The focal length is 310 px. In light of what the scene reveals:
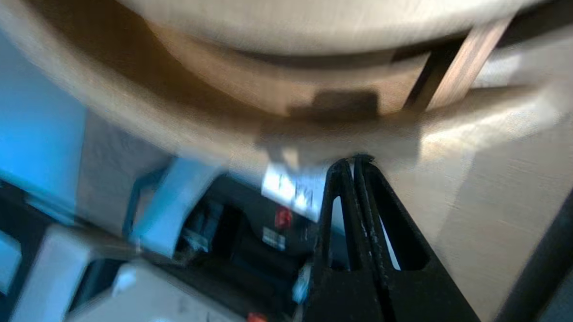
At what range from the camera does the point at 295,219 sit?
1.704 feet

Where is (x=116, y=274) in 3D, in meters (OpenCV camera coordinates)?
(-0.180, 0.121, 0.332)

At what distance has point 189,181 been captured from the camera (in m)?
0.550

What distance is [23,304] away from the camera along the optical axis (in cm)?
32.5

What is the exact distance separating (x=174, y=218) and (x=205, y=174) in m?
0.109

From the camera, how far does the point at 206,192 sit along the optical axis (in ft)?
1.830

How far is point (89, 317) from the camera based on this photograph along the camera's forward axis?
0.251m

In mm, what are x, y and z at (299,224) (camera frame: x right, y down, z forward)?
(23, 107, 521)

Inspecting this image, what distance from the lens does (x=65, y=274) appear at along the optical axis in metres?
0.319

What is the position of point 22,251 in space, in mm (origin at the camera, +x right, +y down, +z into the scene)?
(-278, 95, 330)

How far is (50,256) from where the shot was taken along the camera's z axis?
1.059ft

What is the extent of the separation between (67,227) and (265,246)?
11.73 inches

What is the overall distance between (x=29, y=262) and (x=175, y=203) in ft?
0.826

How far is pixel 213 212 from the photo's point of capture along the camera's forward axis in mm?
562

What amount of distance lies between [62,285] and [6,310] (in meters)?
0.071

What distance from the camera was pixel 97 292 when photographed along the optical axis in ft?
1.062
